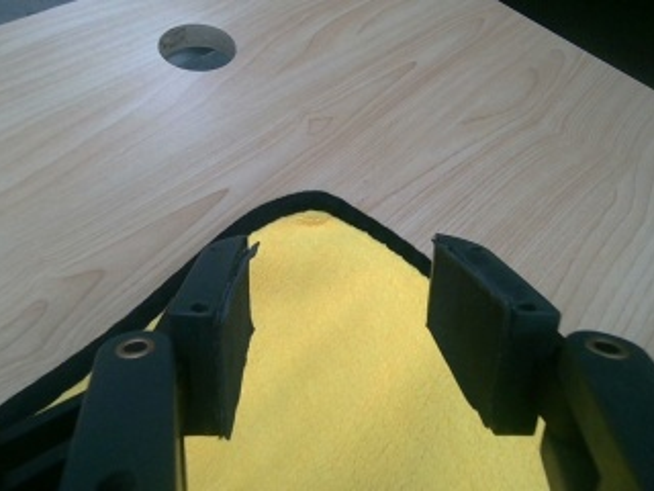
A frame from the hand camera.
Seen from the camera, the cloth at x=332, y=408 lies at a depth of seven inches.
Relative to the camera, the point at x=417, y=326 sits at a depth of eight inches.
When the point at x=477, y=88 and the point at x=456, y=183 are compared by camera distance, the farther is the point at x=477, y=88.
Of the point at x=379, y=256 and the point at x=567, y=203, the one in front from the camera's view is the point at x=379, y=256.
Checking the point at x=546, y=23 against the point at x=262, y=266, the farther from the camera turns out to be the point at x=546, y=23.
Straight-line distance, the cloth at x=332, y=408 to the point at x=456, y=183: six inches.
